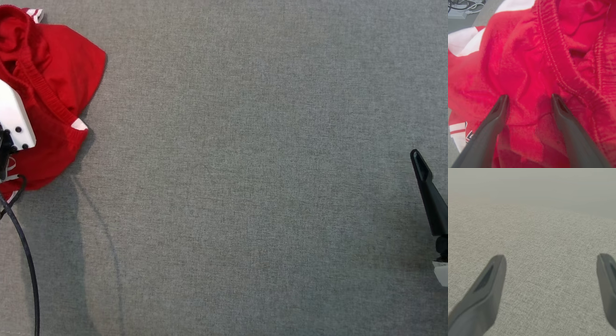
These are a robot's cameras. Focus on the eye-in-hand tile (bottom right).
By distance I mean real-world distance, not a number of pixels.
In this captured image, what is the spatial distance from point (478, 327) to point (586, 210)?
23.34 inches

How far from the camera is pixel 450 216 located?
0.357 metres

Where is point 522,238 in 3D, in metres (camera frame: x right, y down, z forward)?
(-0.012, -0.016, 0.275)

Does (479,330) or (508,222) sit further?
(508,222)

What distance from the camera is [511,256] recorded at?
0.244 meters

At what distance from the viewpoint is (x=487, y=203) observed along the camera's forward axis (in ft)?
1.365

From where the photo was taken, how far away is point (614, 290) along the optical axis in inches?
3.19

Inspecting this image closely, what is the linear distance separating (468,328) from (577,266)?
0.541ft

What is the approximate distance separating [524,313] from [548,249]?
0.092 metres

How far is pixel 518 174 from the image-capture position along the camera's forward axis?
67.7 centimetres

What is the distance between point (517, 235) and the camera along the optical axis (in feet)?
0.934

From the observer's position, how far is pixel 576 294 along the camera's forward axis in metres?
0.189

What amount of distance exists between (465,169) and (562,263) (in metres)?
0.673

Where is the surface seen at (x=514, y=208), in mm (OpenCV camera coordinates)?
(-30, -74, 385)

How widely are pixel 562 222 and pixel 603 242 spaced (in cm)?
8.0

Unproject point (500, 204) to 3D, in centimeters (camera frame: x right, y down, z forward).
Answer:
(-5.8, -8.6, 40.8)

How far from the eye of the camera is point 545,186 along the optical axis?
2.142 ft

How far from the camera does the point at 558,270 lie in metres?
0.217

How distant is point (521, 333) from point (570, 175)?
0.520 meters
